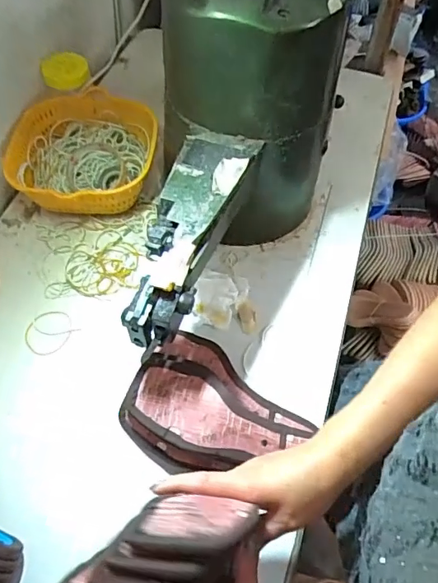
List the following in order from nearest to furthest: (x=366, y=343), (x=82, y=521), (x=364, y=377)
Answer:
(x=82, y=521)
(x=364, y=377)
(x=366, y=343)

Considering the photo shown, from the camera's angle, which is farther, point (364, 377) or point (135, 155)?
point (135, 155)

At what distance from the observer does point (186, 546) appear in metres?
0.286

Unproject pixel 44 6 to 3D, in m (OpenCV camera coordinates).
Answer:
(-0.285, -0.466, 0.797)

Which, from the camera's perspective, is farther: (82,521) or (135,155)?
(135,155)

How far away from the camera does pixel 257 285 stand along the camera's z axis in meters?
0.667

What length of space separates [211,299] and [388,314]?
602 millimetres

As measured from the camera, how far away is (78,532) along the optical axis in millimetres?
501

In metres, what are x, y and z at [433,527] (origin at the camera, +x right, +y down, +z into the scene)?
(0.118, 0.130, 0.264)

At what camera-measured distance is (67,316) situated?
635 millimetres

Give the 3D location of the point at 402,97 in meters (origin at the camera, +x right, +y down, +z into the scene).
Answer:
(0.671, -0.712, 1.779)

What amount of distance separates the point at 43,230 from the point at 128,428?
33.3 cm

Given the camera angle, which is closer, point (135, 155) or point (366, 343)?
point (135, 155)

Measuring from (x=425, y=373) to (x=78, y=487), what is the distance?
0.384 metres

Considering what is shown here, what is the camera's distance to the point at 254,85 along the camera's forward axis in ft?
1.679

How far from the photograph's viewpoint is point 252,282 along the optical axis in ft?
2.194

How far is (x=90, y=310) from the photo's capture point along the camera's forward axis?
638mm

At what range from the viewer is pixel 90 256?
2.250 ft

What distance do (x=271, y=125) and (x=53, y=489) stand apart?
18.71 inches

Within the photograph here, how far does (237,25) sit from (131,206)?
0.321 m

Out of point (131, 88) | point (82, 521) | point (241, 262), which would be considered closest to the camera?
point (82, 521)

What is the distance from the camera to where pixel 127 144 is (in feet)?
2.409

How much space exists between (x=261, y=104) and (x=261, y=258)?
23.6 centimetres
